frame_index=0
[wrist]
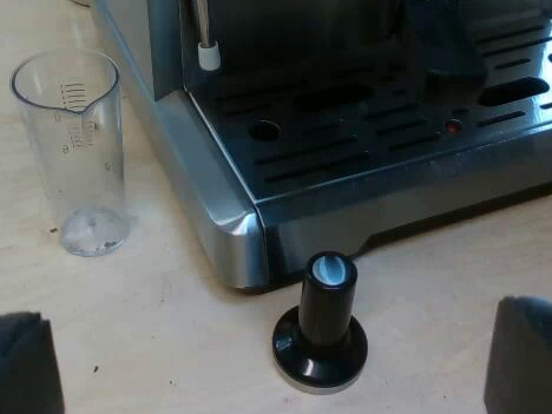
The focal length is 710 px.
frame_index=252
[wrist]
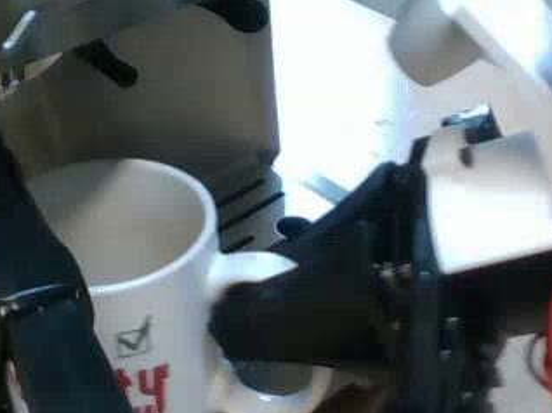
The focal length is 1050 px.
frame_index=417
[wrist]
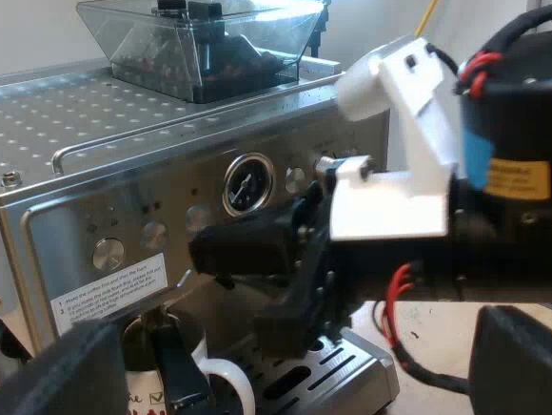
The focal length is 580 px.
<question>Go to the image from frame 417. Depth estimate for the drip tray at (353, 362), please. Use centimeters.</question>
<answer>55.6</answer>
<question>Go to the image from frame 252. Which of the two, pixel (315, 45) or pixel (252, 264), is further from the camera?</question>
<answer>pixel (315, 45)</answer>
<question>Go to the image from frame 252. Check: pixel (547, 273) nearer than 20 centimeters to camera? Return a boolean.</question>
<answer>false</answer>
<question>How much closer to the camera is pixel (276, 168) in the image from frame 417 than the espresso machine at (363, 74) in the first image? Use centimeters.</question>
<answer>7.0</answer>
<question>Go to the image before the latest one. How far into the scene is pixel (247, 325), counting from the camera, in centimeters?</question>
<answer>34.8</answer>
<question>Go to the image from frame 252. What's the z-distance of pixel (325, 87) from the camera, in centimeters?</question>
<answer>75.3</answer>
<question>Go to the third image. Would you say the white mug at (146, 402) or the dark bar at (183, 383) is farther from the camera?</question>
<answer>white mug</answer>
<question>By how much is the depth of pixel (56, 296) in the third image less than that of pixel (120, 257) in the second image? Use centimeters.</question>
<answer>8.8</answer>
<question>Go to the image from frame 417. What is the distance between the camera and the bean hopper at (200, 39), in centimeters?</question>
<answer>40.0</answer>
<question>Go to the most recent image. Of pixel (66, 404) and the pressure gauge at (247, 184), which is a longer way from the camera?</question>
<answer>pressure gauge at (247, 184)</answer>
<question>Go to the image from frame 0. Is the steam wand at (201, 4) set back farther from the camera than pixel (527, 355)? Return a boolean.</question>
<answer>true</answer>
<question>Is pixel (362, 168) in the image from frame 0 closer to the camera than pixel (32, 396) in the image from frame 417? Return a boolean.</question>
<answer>false</answer>
